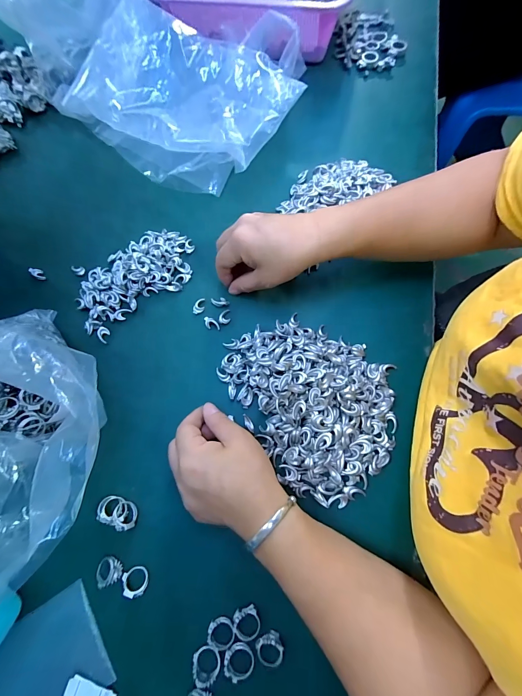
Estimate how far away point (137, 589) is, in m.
0.258
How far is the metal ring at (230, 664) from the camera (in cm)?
23.8
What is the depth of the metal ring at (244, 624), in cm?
24.9
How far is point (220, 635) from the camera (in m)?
0.239
